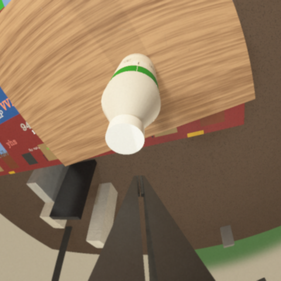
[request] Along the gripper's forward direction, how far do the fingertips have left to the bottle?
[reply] 0.014 metres
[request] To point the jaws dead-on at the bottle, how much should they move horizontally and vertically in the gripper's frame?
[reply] 0.007 metres to the left, 0.064 metres up
